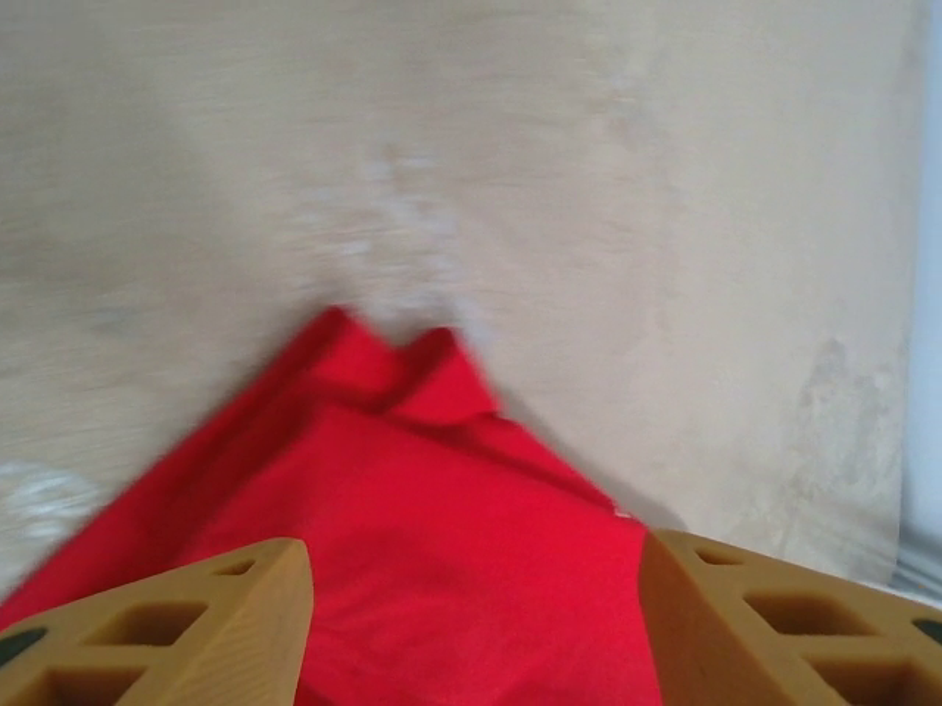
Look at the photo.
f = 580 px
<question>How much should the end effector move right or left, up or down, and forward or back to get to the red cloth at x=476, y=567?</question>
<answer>right 0.2 cm; down 8.1 cm; forward 7.5 cm</answer>
